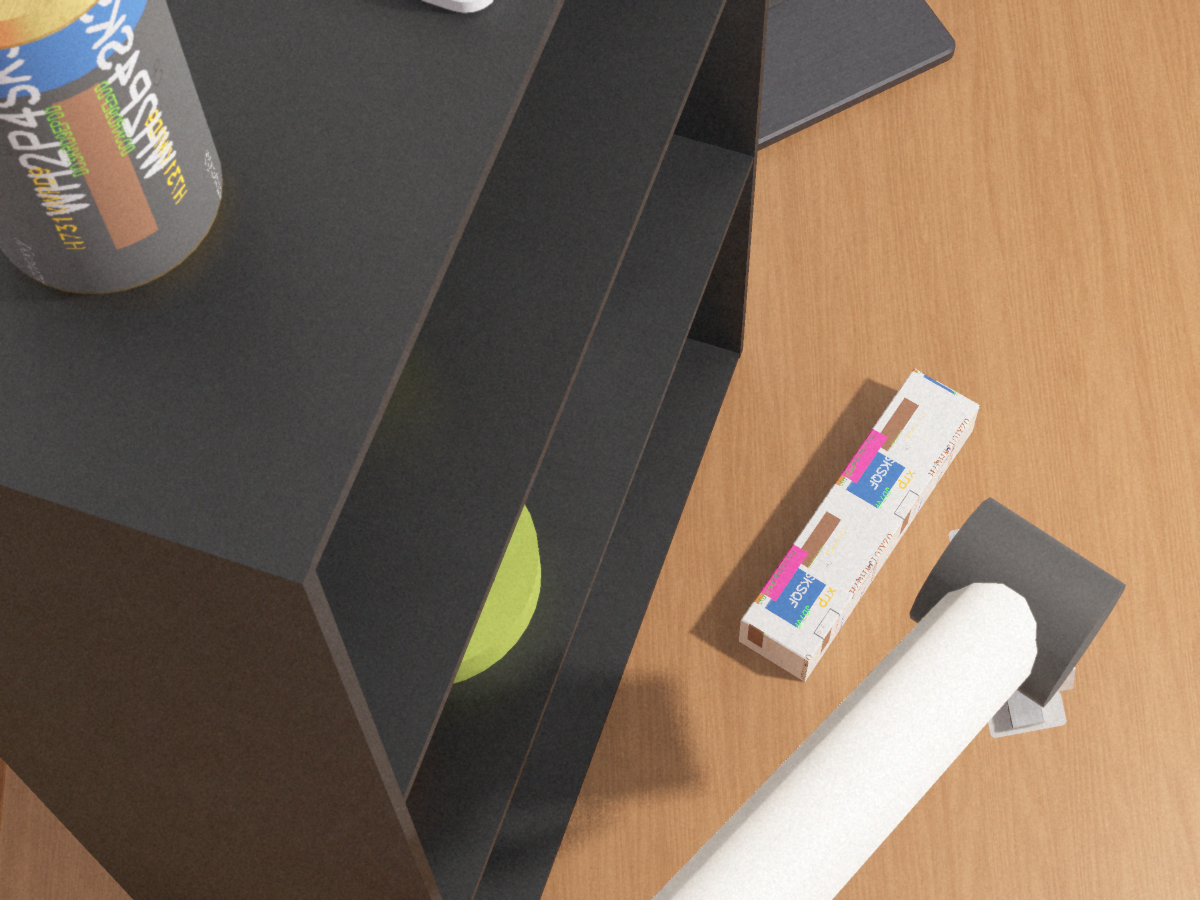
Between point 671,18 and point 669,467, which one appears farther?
point 669,467

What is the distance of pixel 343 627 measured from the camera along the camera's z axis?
31.30 inches

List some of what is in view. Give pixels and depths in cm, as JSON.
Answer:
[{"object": "box", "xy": [858, 525], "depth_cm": 125.6}]

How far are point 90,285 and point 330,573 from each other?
9.21 inches

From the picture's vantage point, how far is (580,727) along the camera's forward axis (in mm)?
1240

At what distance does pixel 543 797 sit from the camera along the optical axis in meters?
1.22

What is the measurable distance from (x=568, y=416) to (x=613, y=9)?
0.782 ft

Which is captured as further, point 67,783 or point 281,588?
point 67,783

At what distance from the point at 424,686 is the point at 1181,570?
2.100ft

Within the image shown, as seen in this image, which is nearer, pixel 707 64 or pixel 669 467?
pixel 707 64

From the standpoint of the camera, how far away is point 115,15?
508mm

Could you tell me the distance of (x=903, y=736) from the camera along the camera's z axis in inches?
28.05

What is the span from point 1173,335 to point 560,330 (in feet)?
2.04

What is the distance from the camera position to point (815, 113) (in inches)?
55.39

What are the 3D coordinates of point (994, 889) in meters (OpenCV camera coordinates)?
(0.219, 0.244, 1.201)

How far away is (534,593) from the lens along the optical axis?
1.02 m

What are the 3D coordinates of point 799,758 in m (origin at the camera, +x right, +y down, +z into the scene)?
(0.065, 0.100, 0.704)

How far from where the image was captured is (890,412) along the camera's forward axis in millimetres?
1286
